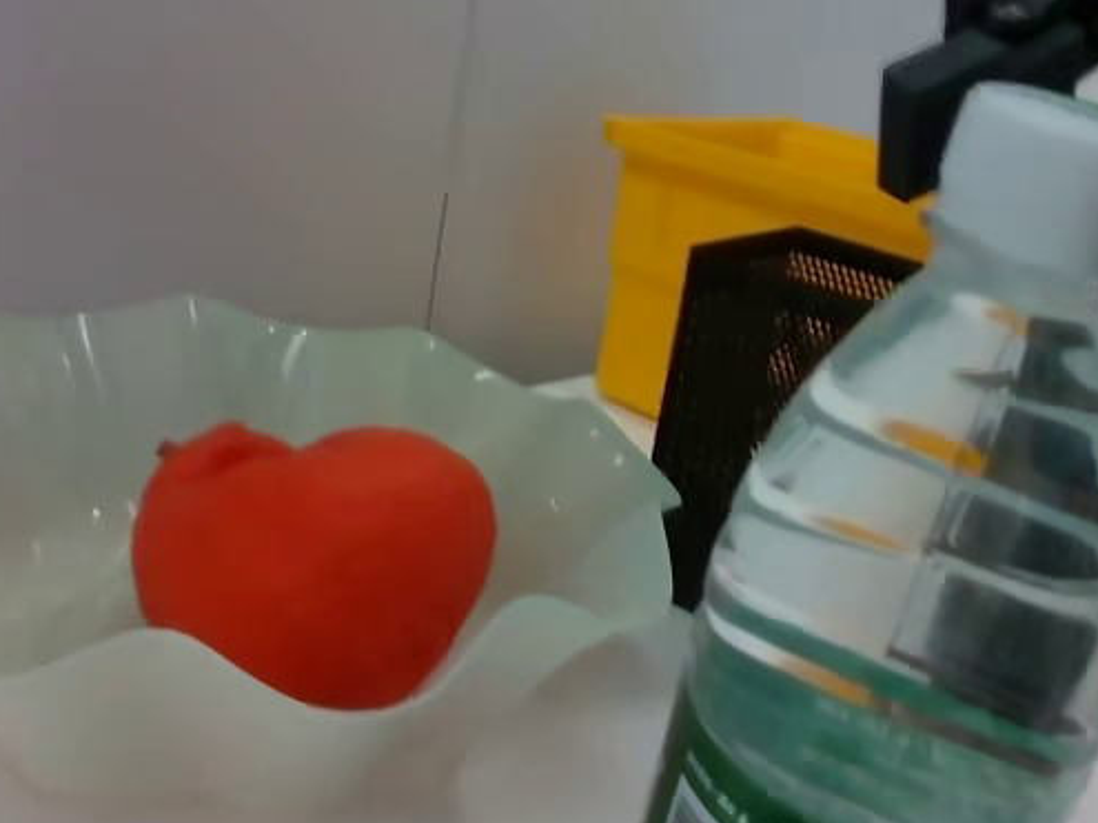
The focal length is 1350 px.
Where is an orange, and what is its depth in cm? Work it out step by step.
Position in the image: (311, 553)
Edges: (133, 562), (488, 572)
Apparent size = √((488 − 133)² + (572 − 562)²) = 355 px
Actual size ≈ 8.2 cm
Distance = focal length × actual size / apparent size = 1350 × 8.2 / 355 = 31.2 cm
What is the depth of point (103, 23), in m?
0.44
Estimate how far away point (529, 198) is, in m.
0.61
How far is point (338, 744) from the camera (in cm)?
24.6
